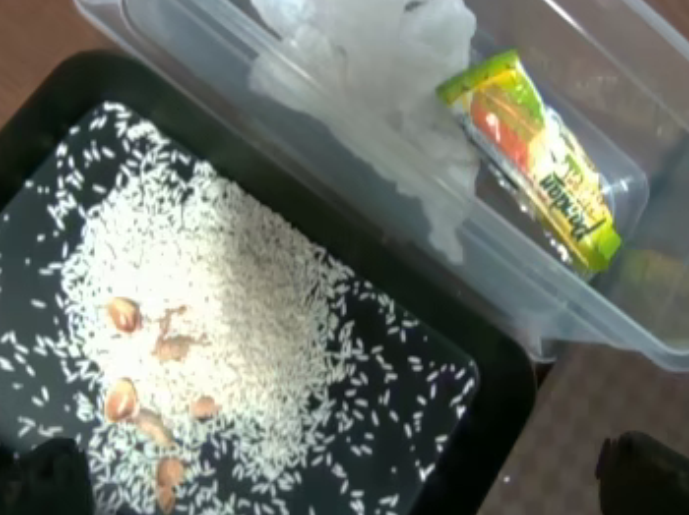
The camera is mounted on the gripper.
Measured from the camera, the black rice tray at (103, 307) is three hundred millimetres away.
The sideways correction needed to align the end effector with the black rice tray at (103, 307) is one hundred eleven millimetres left.
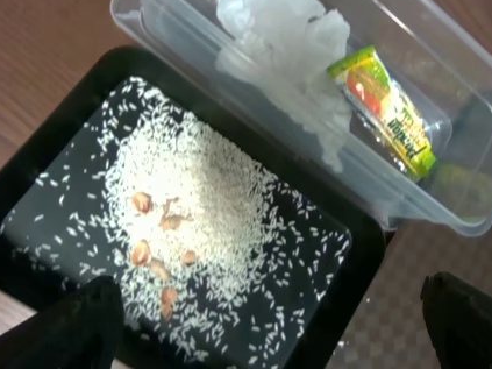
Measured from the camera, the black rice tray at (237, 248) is three hundred nineteen millimetres away.
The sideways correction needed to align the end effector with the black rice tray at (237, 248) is twenty-seven millimetres left.
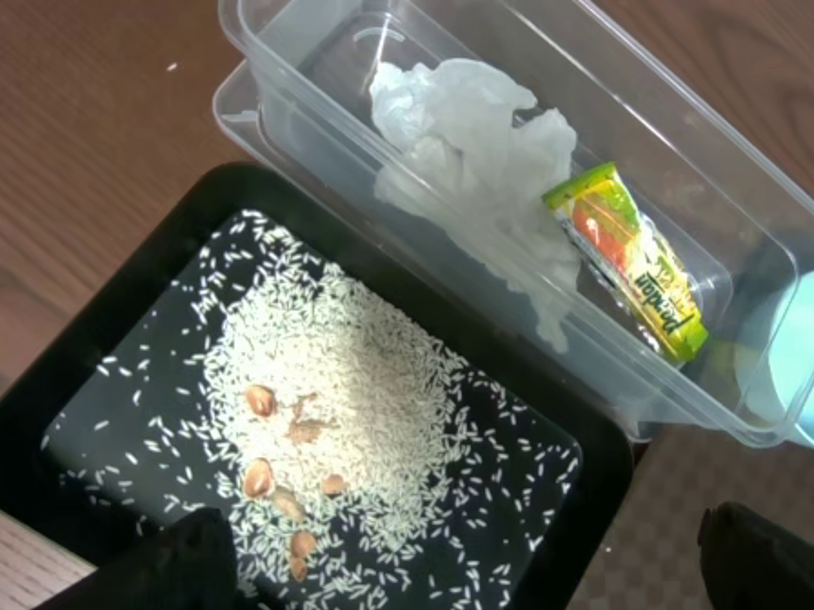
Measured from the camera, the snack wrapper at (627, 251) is three hundred sixty-two millimetres away.
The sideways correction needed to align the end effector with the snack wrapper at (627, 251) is one hundred millimetres right.
